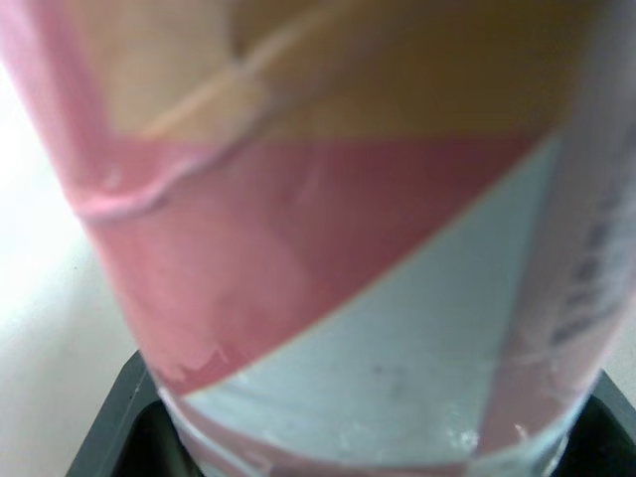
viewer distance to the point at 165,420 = 67 mm
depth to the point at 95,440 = 59 mm
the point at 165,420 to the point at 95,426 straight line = 11 mm
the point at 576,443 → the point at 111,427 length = 78 mm
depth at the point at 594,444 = 65 mm
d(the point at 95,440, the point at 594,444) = 81 mm
